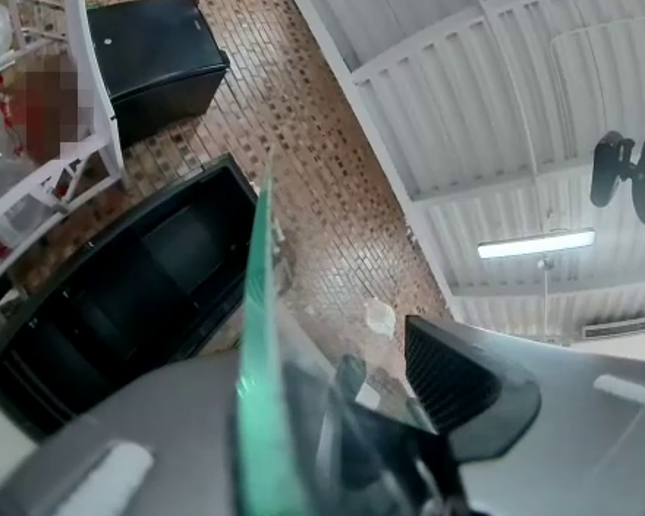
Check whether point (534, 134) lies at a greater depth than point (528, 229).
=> No.
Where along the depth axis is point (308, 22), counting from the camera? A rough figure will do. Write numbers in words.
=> One hundred twenty-eight centimetres.
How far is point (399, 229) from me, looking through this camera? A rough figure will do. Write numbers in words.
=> Two hundred five centimetres.
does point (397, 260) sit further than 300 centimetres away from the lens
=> No.
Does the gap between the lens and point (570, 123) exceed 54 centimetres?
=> Yes.
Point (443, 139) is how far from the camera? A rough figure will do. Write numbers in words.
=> One hundred seventy-three centimetres.
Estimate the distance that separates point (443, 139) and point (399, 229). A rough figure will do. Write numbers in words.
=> One hundred two centimetres.
